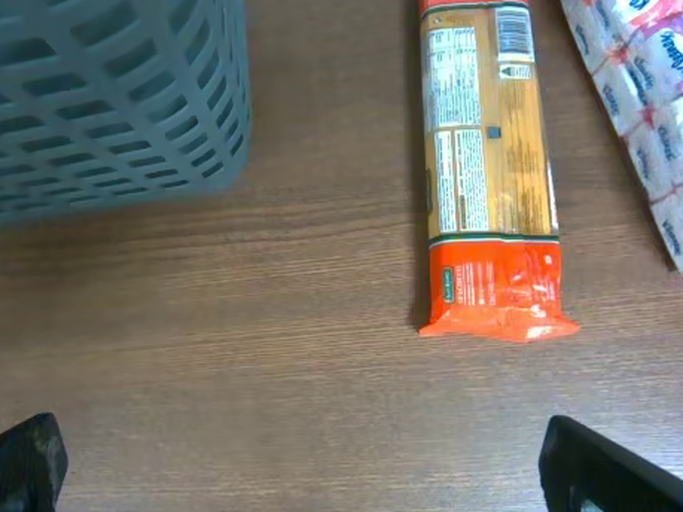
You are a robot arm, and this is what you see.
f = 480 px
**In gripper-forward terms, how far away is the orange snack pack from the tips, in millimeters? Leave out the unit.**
225

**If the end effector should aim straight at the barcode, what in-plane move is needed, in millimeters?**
right: 154 / up: 80

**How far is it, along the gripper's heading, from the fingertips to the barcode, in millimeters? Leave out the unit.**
326

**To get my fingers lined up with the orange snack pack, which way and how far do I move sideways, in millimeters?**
right: 125

